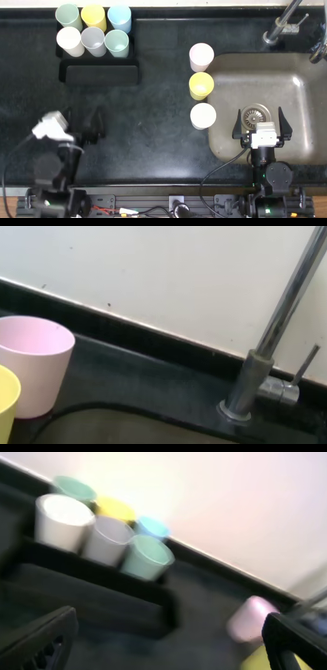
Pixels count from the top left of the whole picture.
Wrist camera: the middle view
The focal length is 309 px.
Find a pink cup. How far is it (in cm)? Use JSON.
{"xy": [30, 363], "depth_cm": 27.7}
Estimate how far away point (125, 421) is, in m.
0.375
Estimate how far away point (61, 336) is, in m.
0.328
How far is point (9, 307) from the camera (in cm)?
44.8
